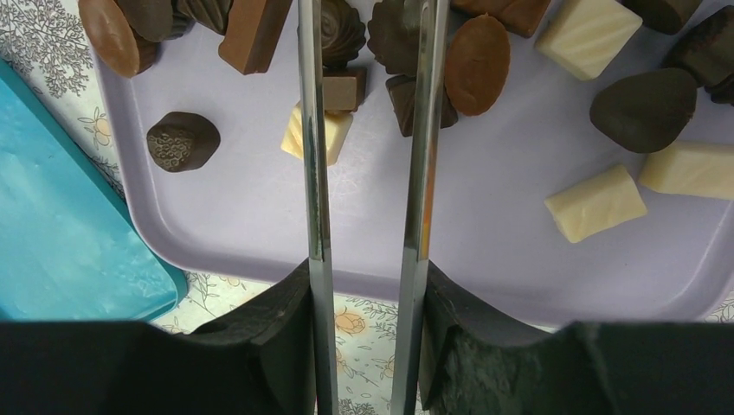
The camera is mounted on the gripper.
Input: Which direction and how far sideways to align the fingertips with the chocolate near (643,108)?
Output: 101 millimetres right
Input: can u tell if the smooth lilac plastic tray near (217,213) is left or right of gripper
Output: left
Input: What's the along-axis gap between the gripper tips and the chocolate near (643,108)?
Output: approx. 35 millimetres
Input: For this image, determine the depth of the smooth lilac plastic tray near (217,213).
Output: approx. 216 millimetres
